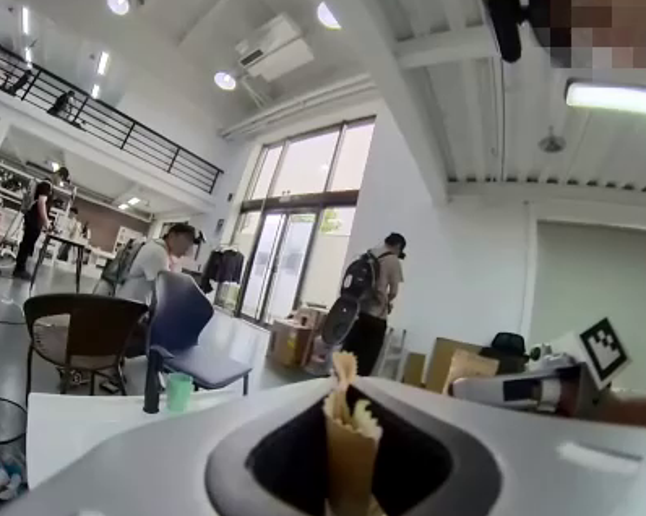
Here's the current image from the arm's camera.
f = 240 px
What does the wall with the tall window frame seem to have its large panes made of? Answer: Clear glass
Out of pixel <385, 124> and pixel <450, 156>, which one is the farther away? Answer: pixel <385, 124>
the depth at pixel <328, 96>? (Unit: m) Answer: 4.33
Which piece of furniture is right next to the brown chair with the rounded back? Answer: A blue chair is right next to the brown chair.
For pixel <408, 153> and pixel <275, 354>, whose distance to the camera is larger? Answer: pixel <408, 153>
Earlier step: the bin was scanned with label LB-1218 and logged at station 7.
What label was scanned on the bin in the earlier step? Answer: The label scanned on the bin was LB-1218.
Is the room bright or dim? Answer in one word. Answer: Bright
Between pixel <279, 119> and the cup @ <180, 393>, what's closest to the camera? Answer: cup @ <180, 393>
